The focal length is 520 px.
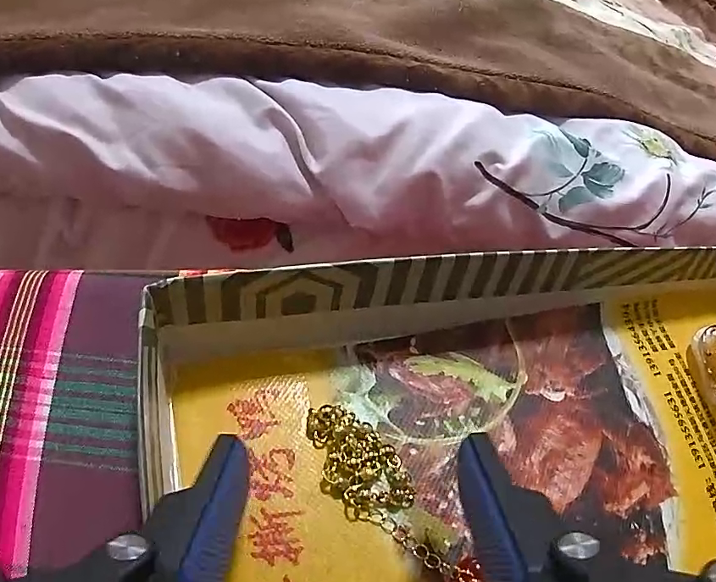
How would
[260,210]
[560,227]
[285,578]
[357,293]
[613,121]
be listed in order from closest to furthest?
[285,578]
[357,293]
[260,210]
[560,227]
[613,121]

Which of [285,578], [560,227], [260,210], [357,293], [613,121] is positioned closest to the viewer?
[285,578]

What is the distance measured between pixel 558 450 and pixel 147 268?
1.063 feet

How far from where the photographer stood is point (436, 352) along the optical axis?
0.578 ft

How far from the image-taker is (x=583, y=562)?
0.068 m

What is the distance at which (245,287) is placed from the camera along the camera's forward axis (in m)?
0.145

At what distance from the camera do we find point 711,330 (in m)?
0.191

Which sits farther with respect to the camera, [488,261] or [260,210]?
[260,210]

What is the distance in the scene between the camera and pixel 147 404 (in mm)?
120

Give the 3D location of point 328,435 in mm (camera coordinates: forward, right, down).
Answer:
(151, -9, 43)

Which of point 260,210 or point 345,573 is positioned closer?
point 345,573

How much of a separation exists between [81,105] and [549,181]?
1.119 feet

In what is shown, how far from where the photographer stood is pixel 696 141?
1.598 feet

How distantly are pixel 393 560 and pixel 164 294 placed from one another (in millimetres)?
97

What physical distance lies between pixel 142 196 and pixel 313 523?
270 millimetres

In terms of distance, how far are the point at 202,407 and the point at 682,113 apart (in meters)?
0.659

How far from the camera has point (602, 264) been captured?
0.184m

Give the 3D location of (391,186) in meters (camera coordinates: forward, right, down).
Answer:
(0.348, 0.023, -0.071)

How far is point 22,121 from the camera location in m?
0.286

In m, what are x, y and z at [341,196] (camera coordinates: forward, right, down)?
(0.348, -0.011, -0.064)

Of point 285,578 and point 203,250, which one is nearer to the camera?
point 285,578

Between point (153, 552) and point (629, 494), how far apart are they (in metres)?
0.152

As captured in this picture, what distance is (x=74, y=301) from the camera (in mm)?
165
